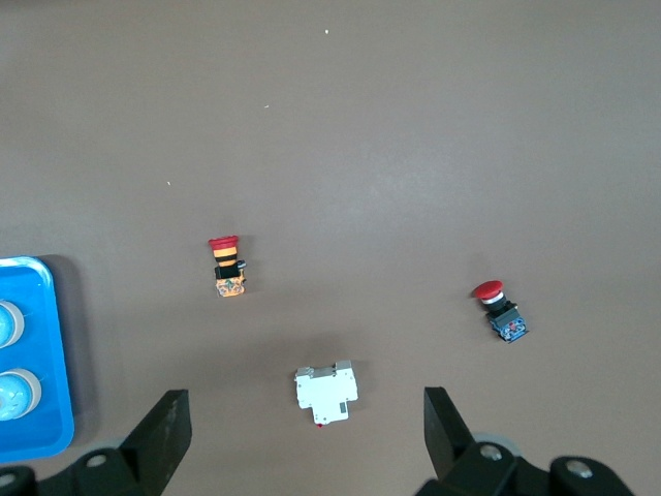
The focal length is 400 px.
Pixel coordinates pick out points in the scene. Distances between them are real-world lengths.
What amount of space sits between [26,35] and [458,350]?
28.19 inches

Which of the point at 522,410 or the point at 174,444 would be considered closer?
the point at 174,444

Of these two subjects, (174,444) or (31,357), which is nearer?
(174,444)

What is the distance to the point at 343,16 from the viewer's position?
20.81 inches

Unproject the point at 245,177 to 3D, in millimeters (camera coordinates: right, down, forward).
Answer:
(-117, -97, 537)

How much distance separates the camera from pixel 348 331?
548 mm

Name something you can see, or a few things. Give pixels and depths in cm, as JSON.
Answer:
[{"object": "bells", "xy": [7, 321], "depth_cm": 51.7}]

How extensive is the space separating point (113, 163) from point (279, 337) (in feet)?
1.063

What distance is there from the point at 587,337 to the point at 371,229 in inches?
13.28

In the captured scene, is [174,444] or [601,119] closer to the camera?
[174,444]

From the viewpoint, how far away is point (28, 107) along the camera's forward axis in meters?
0.528

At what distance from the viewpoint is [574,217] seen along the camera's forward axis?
544 millimetres

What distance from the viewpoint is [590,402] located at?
1.825 feet

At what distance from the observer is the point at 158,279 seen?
541 mm

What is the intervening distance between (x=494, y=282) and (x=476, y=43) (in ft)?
1.052

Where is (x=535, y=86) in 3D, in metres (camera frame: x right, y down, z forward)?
(0.274, -0.221, 0.536)

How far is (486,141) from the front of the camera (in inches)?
21.20

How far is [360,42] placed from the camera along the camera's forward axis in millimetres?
530
